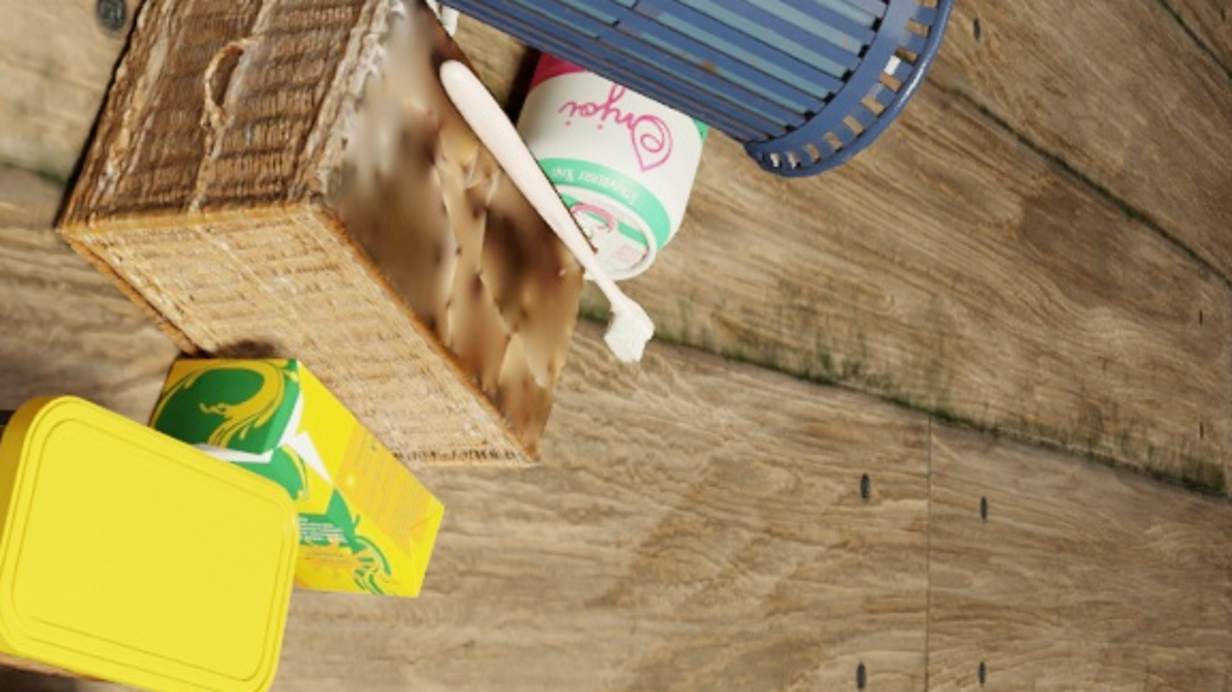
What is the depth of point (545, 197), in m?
0.732
